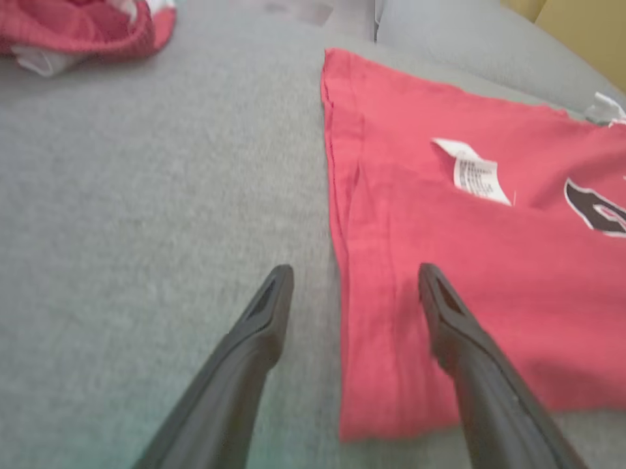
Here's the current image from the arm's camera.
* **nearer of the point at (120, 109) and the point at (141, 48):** the point at (120, 109)
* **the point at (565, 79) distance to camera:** 0.539 metres
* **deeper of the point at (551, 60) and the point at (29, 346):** the point at (551, 60)
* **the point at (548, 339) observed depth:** 0.105 metres
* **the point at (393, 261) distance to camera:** 0.116 metres
